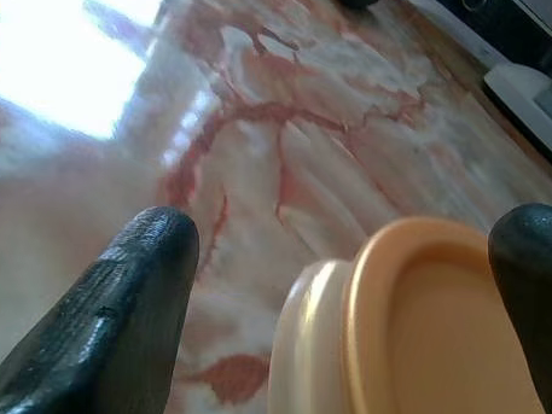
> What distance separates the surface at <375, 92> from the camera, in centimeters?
Around 37.1 centimeters.
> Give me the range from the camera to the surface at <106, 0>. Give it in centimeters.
23.9 centimeters.
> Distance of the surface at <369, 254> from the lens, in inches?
Looks like 4.6 inches.
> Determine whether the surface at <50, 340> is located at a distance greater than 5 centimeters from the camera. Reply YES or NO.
YES
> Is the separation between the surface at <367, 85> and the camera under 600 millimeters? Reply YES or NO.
YES
